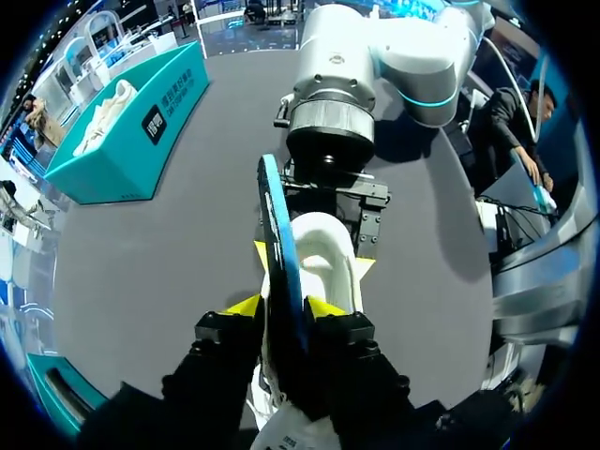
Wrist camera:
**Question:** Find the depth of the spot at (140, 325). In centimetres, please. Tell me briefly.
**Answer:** Roughly 19.5cm.

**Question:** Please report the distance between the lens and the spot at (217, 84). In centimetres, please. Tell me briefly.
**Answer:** Somewhere near 39.8cm.

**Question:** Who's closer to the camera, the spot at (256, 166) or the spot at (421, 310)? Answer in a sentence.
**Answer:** The closer one is the spot at (421, 310).

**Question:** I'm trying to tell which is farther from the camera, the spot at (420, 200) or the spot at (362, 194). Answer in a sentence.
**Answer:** It's the spot at (420, 200).

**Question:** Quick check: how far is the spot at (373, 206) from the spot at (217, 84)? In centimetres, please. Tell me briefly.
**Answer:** About 49.7cm.

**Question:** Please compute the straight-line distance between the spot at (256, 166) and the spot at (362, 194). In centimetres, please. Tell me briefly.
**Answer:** About 17.7cm, straight-line.

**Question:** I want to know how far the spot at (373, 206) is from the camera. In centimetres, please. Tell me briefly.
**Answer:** 18.0cm, roughly.

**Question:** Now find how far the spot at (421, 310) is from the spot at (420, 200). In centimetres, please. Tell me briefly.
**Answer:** Straight line: 17.1cm.

